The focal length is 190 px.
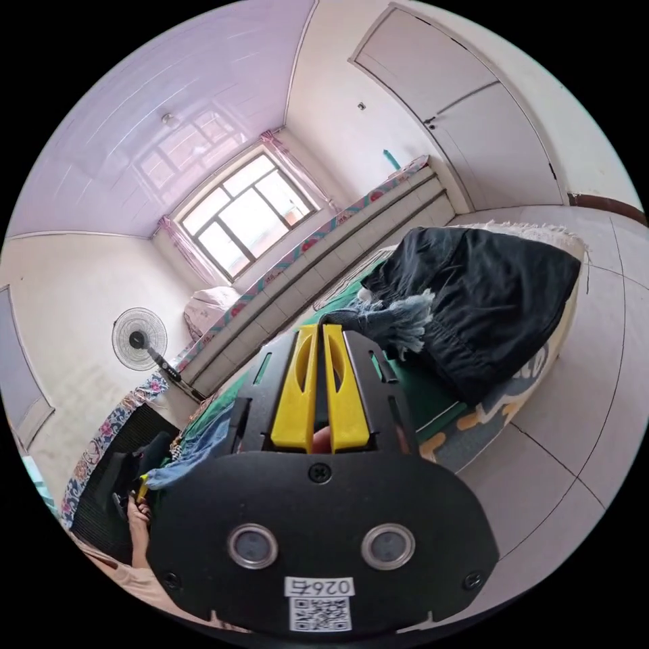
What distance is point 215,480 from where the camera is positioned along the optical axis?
3.9 cm

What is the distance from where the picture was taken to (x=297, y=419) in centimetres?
6.6

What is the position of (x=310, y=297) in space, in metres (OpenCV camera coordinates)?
(-0.168, -0.322, 1.950)

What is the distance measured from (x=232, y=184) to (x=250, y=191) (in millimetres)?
471

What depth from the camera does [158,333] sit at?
137.1cm

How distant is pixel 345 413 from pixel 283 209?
15.349ft

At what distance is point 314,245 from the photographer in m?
1.810

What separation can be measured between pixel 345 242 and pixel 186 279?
3783 millimetres

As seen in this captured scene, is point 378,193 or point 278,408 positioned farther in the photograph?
point 378,193

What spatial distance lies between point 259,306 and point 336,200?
10.733 ft

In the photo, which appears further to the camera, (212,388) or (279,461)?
(212,388)

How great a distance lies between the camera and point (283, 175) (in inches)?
135.61

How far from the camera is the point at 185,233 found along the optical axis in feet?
10.898

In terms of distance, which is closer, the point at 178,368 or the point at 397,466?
the point at 397,466

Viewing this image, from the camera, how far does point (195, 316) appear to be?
283.8cm

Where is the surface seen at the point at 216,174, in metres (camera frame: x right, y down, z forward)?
(-2.397, -3.359, 2.895)

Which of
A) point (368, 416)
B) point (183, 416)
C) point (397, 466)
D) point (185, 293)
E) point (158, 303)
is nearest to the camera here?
point (397, 466)

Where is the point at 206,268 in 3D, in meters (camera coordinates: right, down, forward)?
(-2.670, -1.345, 3.607)

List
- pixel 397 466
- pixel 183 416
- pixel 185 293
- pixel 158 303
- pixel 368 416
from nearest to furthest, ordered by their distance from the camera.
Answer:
1. pixel 397 466
2. pixel 368 416
3. pixel 183 416
4. pixel 158 303
5. pixel 185 293

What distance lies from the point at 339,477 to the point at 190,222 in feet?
16.861

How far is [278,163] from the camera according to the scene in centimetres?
326.5

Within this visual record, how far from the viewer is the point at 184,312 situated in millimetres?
2937

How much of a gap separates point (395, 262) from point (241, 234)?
166.70 inches
